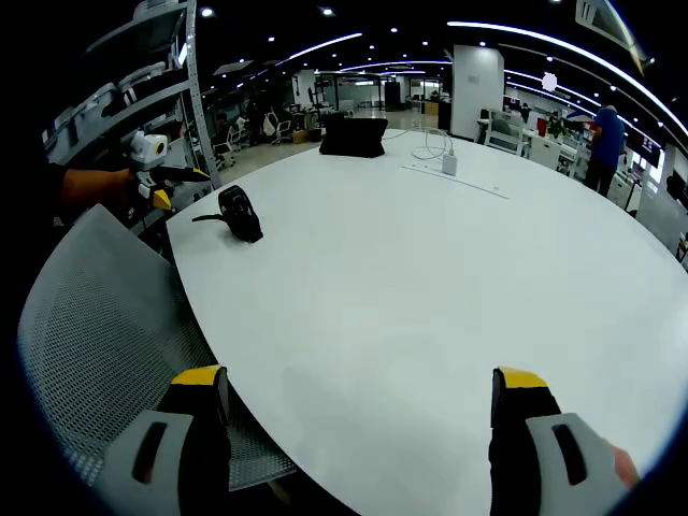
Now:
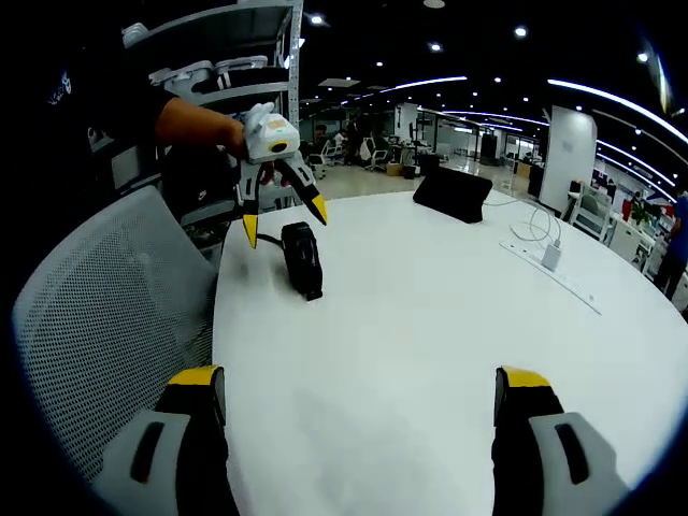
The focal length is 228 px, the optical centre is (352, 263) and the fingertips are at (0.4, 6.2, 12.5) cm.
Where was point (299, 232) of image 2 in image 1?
[232, 192]
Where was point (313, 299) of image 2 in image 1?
[256, 241]
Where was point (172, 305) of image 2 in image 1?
[146, 302]
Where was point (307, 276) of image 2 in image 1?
[248, 225]
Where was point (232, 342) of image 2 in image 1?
[203, 307]
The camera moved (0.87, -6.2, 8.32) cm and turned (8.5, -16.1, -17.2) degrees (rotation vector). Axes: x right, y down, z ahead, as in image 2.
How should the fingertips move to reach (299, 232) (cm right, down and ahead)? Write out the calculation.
In image 1: (232, 192)
Lens distortion: too large to triangulate
Depth by eye ≈ 30.5 cm
Right of the camera ≈ -7.3 cm
Down from the camera ≈ -4.3 cm
Offset = (right, down, depth) − fingertips = (-7.3, -4.3, 30.5) − (0.4, 6.2, 12.5) = (-7.7, -10.5, 18.0) cm
Would closing now pinch that exact spot? no
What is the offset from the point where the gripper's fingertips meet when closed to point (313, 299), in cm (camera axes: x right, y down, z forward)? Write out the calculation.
In image 1: (256, 241)
Lens distortion: too large to triangulate
Depth by eye ≈ 31.2 cm
Right of the camera ≈ -5.6 cm
Down from the camera ≈ 5.0 cm
Offset = (right, down, depth) − fingertips = (-5.6, 5.0, 31.2) − (0.4, 6.2, 12.5) = (-6.0, -1.2, 18.7) cm
Would closing now pinch that exact spot? no
